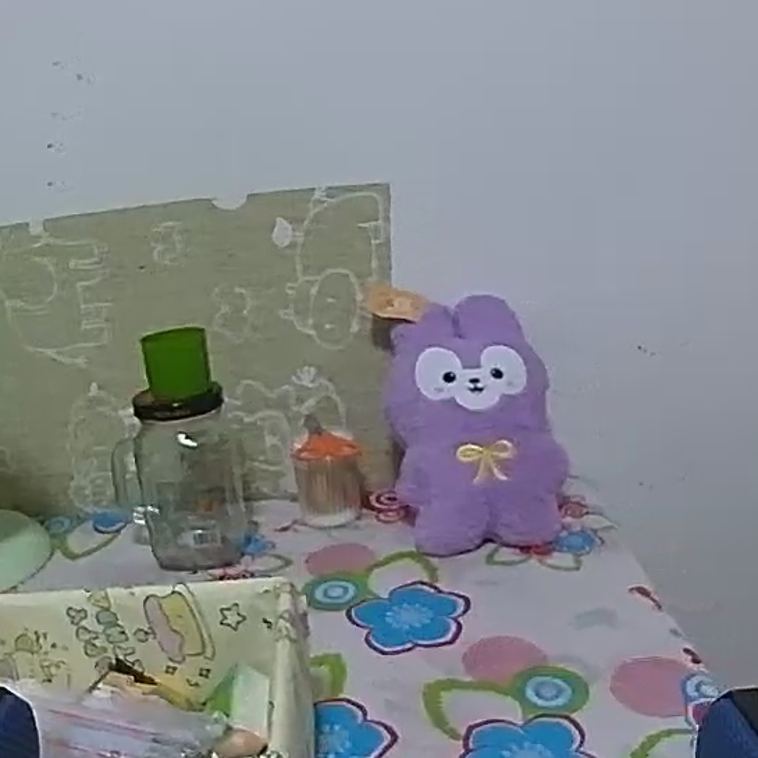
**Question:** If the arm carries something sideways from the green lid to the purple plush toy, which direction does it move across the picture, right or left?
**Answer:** right

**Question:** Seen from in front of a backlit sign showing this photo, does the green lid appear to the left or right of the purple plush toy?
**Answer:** left

